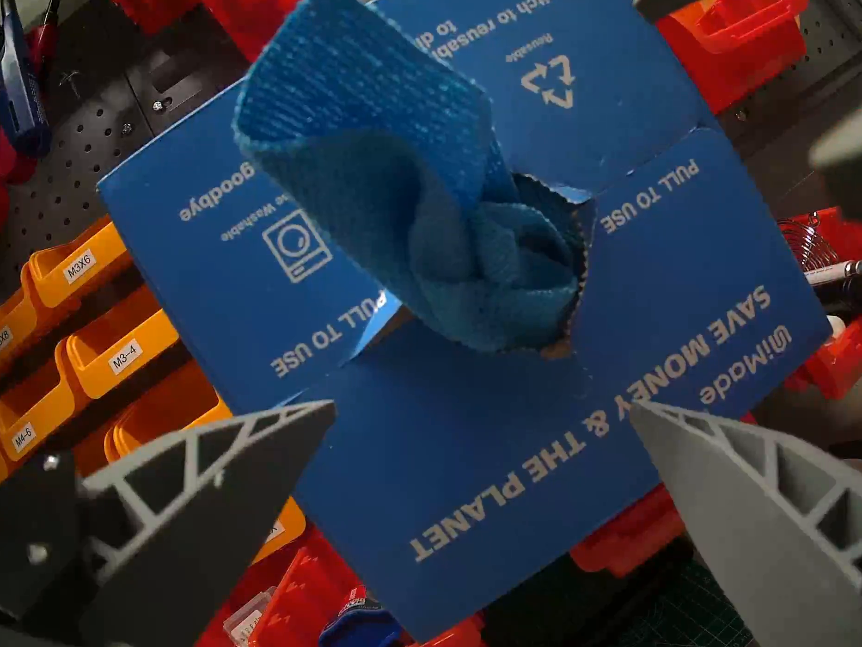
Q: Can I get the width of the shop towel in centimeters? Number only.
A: 4.4
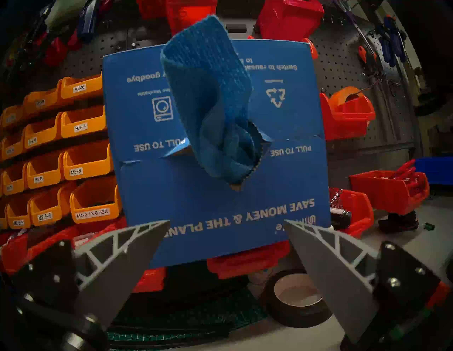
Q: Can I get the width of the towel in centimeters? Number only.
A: 4.5
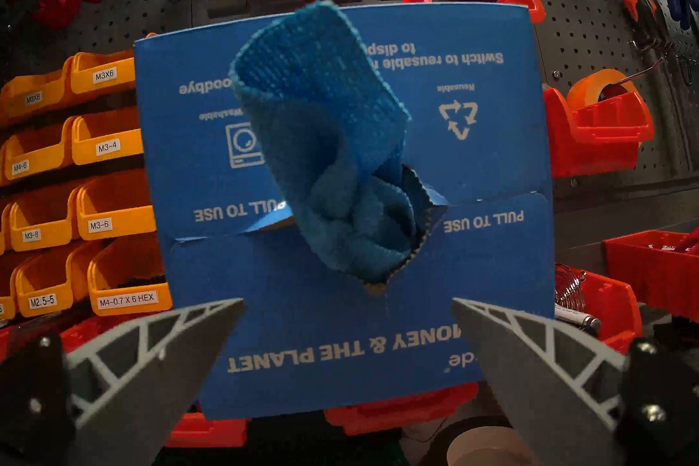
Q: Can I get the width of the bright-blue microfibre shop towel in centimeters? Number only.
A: 4.5
